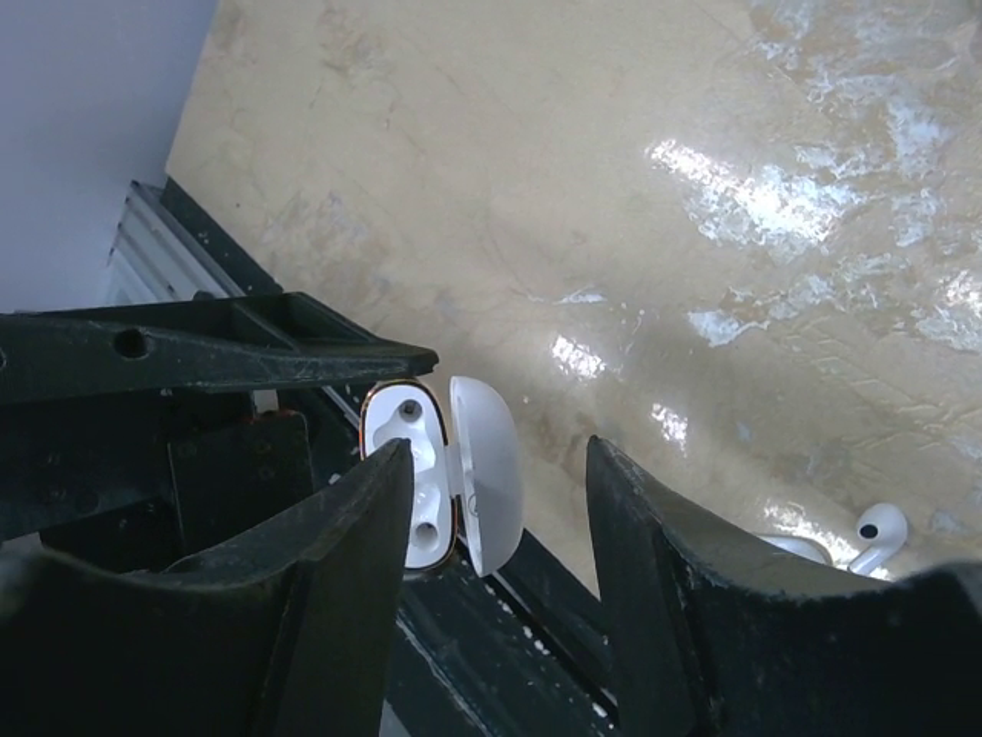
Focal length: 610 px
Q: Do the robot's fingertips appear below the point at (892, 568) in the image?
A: no
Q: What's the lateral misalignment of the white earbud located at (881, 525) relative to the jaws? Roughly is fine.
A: right: 139 mm
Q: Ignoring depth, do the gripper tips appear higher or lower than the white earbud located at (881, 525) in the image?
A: higher
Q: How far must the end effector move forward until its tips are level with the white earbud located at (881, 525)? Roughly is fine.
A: around 16 mm
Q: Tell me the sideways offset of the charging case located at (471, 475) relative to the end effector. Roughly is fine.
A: left: 6 mm
